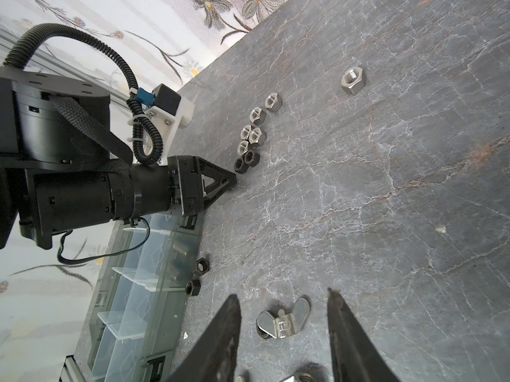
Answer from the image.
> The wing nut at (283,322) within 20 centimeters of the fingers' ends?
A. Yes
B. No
A.
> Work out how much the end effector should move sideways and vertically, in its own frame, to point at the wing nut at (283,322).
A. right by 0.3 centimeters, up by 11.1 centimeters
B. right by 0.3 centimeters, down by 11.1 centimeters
B.
